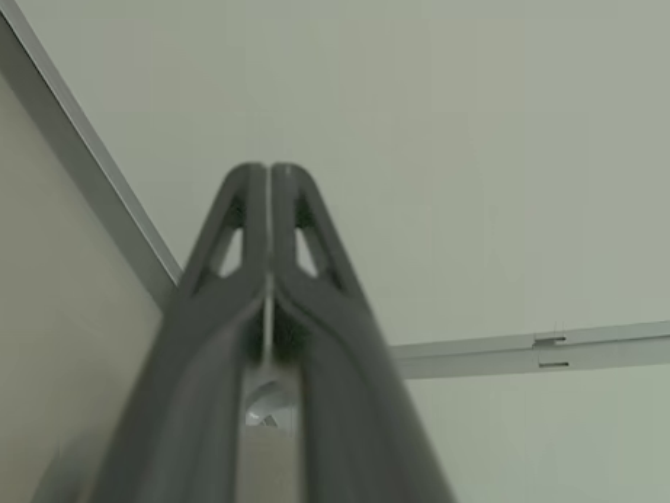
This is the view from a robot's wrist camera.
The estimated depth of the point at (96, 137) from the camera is 71.2 centimeters.
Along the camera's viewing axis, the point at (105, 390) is 80.7 centimeters out.
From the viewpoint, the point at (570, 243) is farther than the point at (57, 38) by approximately 13.4 centimeters.
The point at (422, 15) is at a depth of 58.9 centimeters.
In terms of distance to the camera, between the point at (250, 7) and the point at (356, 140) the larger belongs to the point at (356, 140).
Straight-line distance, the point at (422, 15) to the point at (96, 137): 35.5 centimeters.
